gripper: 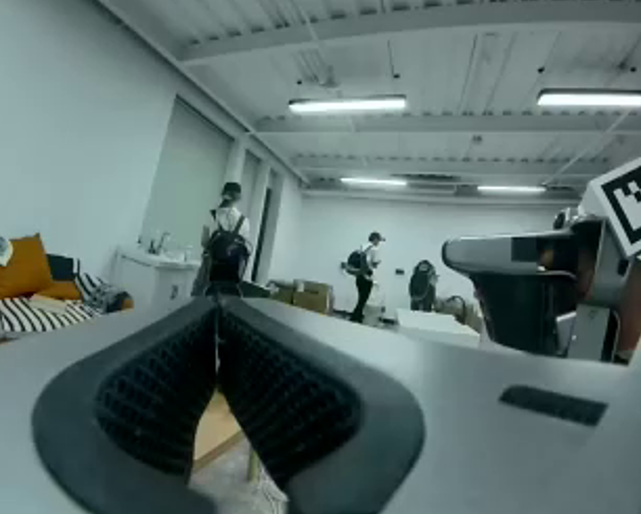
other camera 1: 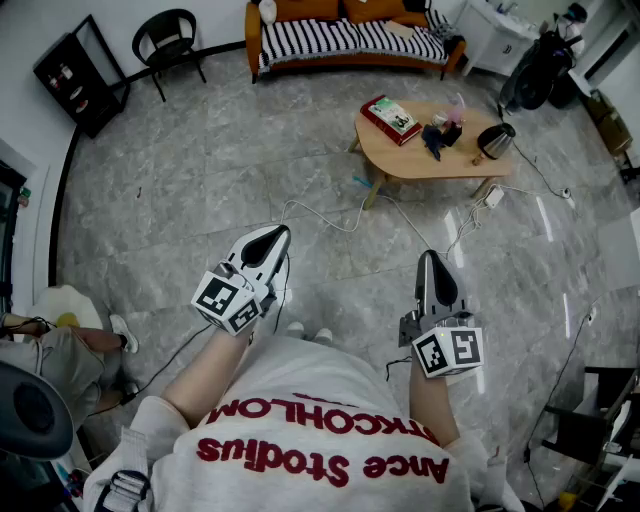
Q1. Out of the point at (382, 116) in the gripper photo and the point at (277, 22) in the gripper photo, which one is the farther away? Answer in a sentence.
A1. The point at (382, 116) in the gripper photo is the farther one.

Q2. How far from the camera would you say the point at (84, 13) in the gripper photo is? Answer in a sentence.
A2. The depth is 5 ft.

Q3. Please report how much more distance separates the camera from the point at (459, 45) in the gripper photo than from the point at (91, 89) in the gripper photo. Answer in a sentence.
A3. The point at (459, 45) in the gripper photo sits 2 ft further back.

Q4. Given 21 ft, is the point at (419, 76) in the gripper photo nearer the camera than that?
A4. Yep.

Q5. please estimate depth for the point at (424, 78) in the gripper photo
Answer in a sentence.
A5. I'd say 10 ft.

